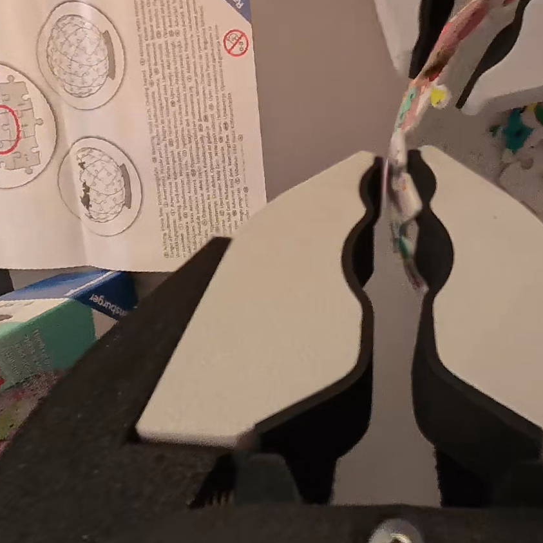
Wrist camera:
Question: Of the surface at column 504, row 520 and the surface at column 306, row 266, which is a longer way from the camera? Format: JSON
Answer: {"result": "surface at column 306, row 266"}

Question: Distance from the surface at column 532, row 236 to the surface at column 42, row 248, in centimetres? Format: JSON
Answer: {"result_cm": 28.0}

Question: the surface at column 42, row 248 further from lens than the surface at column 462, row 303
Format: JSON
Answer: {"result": true}

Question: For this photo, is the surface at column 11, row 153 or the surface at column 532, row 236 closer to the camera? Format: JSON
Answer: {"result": "surface at column 532, row 236"}

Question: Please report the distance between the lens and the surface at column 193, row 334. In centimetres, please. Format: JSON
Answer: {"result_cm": 8.4}

